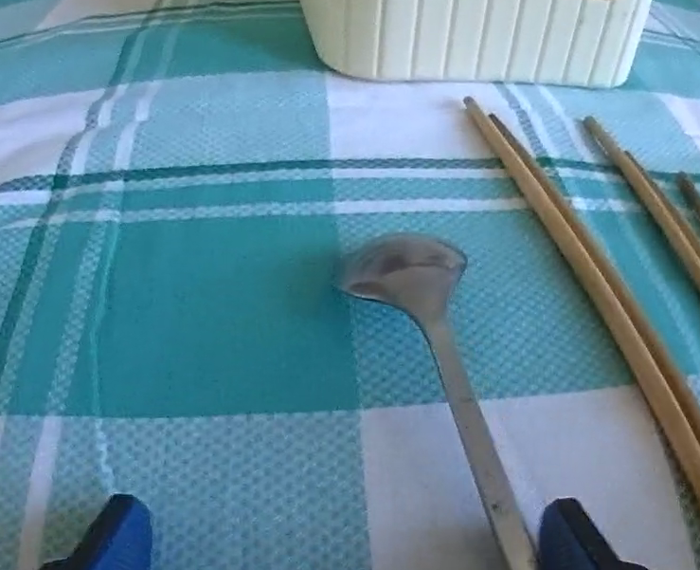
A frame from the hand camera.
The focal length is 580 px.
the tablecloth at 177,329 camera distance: 5.8 inches
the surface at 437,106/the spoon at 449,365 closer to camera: The spoon at 449,365
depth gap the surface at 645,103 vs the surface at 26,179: 2.6 inches
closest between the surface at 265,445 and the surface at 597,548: The surface at 597,548
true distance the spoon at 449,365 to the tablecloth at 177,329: 2.8 inches
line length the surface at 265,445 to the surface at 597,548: 2.9 inches
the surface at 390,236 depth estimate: 6.7 inches
